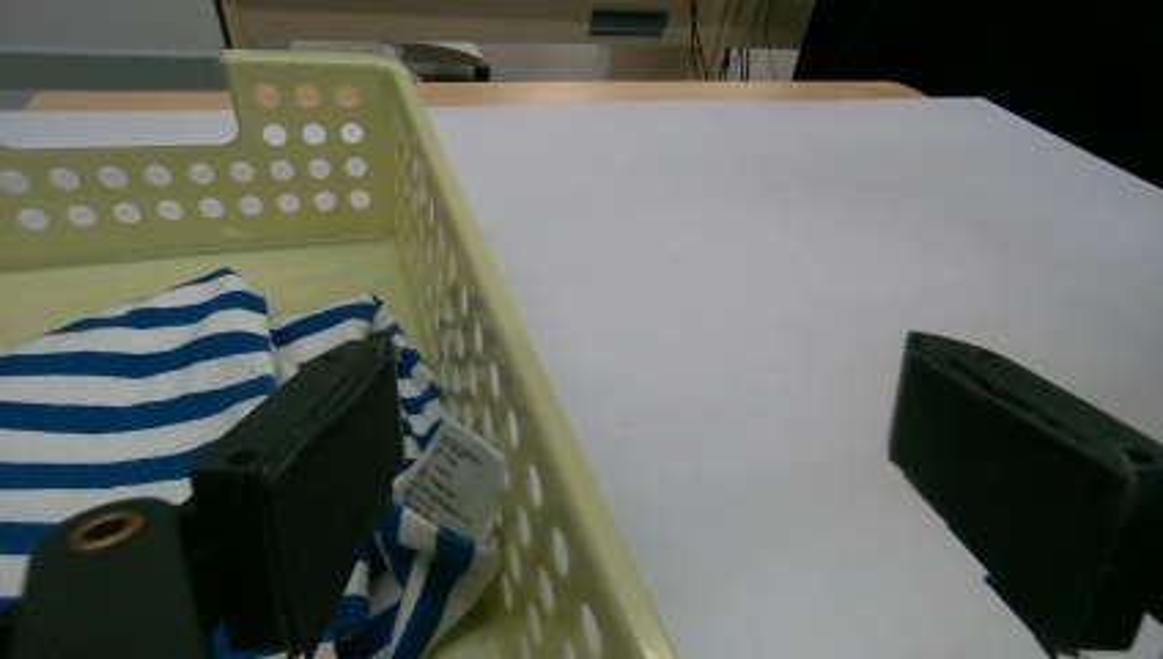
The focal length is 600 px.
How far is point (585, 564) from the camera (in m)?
0.10
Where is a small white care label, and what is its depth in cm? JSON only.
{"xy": [451, 487], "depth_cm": 14.6}
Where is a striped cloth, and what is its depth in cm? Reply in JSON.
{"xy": [130, 385], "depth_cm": 17.7}
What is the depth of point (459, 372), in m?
0.18
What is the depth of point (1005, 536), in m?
0.07
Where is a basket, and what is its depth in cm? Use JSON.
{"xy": [316, 204], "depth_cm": 26.7}
